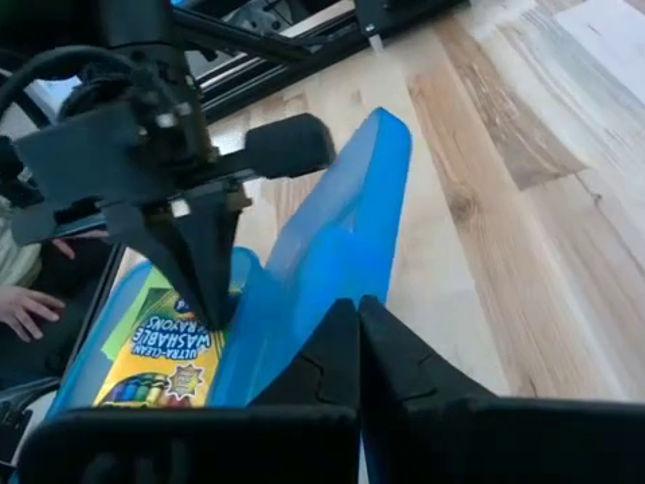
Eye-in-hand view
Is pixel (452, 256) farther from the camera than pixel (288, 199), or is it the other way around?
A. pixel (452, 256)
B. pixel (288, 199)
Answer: B.
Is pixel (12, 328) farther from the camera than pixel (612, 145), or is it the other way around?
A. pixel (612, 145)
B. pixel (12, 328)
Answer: B.
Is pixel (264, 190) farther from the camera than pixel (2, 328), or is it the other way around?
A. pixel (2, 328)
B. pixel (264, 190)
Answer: A.
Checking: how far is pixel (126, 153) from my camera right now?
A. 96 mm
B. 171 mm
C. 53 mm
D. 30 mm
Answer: B.
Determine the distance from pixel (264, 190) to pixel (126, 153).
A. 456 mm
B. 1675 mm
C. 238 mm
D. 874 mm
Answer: C.
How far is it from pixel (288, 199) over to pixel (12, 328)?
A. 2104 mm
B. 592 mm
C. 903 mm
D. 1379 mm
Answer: C.
